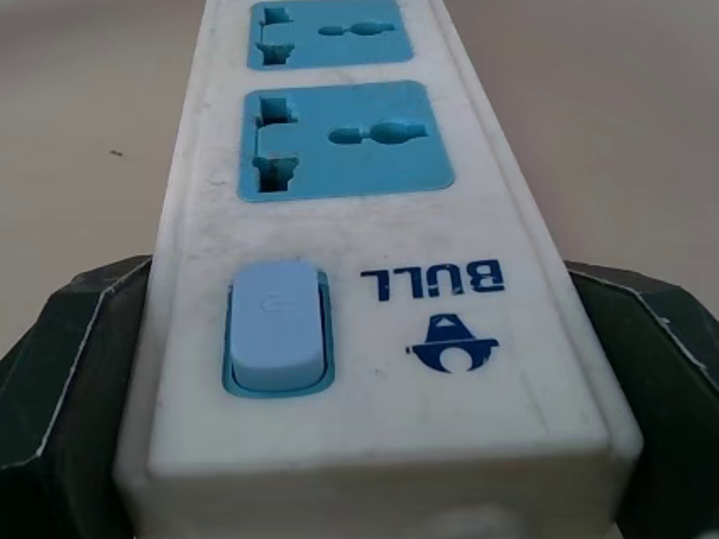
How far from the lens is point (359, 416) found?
7.1 cm

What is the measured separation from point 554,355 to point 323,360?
0.025 metres

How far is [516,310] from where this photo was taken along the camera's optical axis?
0.265ft

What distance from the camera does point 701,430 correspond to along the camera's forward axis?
66mm

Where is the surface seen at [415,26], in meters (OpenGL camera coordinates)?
(0.012, 0.051, -0.137)

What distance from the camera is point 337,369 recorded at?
75mm

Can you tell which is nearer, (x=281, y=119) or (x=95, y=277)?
(x=95, y=277)

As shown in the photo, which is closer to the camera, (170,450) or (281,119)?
(170,450)

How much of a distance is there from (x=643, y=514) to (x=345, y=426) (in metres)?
0.033

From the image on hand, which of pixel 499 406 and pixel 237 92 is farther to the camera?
pixel 237 92

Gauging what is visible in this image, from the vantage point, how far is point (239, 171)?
0.102 metres

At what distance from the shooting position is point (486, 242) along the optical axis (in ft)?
0.292

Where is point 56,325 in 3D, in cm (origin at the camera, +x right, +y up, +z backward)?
(-3.3, -0.6, -7.0)

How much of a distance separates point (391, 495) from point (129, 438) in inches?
1.10

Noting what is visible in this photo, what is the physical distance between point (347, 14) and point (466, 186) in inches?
2.49

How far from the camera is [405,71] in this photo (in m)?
0.124

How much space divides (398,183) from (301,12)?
6.3 cm

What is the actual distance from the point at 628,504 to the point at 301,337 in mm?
40

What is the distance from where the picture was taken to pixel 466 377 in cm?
7.4

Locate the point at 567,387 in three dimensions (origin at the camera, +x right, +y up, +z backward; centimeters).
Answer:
(2.2, -1.2, -7.4)

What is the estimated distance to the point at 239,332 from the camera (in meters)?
0.075
